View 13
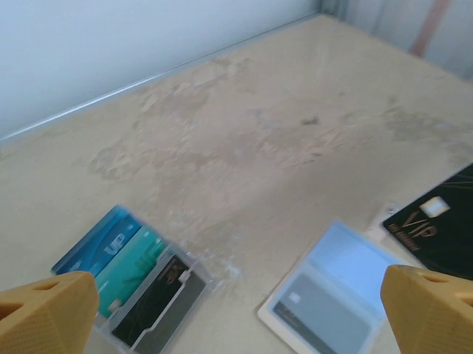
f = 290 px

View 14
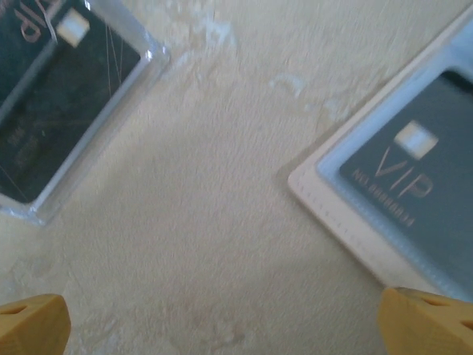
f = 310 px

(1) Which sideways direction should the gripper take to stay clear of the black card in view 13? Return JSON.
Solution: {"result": "right"}
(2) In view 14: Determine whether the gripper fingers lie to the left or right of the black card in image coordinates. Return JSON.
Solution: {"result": "right"}
